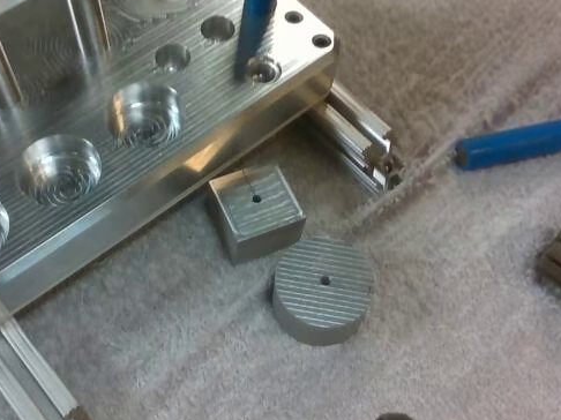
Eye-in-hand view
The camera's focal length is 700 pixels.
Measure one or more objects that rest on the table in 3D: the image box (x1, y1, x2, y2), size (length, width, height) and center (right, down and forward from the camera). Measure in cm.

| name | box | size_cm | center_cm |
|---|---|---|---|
| metal cube | [208, 166, 306, 264] | [4.2, 4.2, 2.9] | [-1.5, 0.4, 37.8] |

